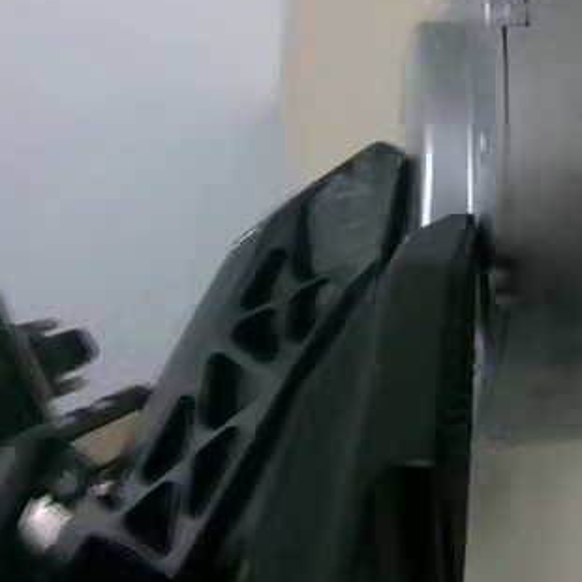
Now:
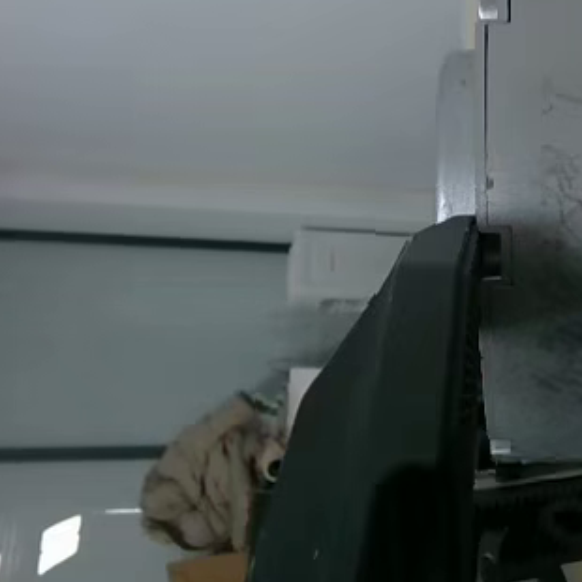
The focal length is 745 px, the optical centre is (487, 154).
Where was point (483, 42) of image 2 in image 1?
moved
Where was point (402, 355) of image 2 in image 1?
on the gripper
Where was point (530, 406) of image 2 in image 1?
moved
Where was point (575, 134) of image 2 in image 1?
moved
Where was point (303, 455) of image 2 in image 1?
on the gripper
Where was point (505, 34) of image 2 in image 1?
moved
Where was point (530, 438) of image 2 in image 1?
moved
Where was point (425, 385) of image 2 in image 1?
on the gripper
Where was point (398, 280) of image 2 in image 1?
on the gripper
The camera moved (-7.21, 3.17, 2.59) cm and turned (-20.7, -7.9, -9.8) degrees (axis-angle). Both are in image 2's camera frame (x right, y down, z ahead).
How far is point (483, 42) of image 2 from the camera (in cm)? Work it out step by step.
Match in image 1: it moved, so can't triangulate
Depth ~ 9.8 cm
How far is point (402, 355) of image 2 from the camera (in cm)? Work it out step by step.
Match in image 1: it moves with the camera, so can't triangulate
Depth ~ 6.7 cm
